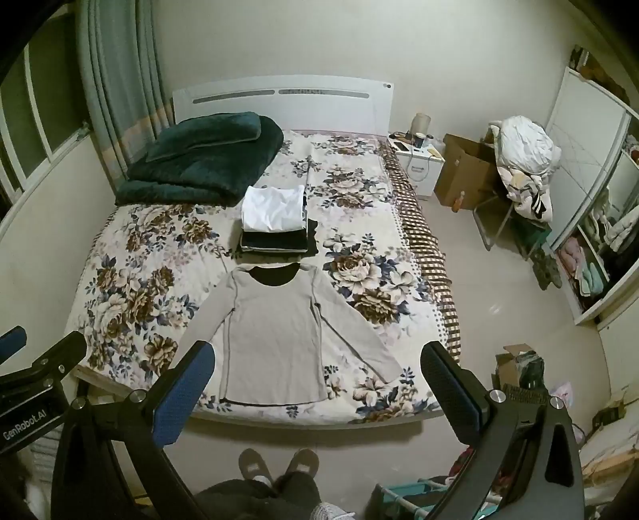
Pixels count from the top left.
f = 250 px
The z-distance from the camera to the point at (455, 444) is 37 in.
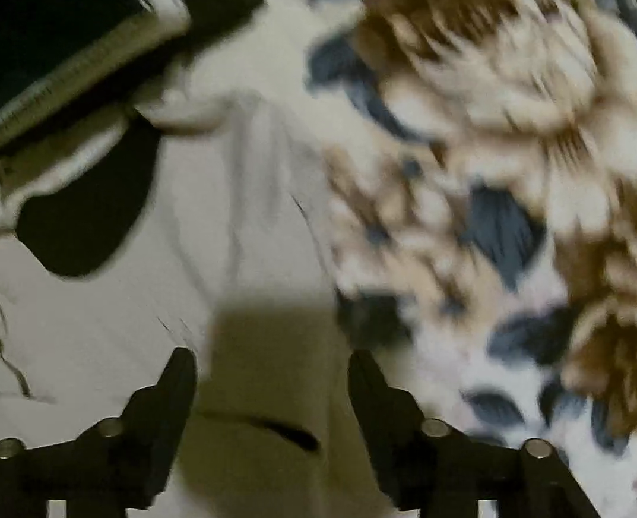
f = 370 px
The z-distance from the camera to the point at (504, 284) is 7 in.
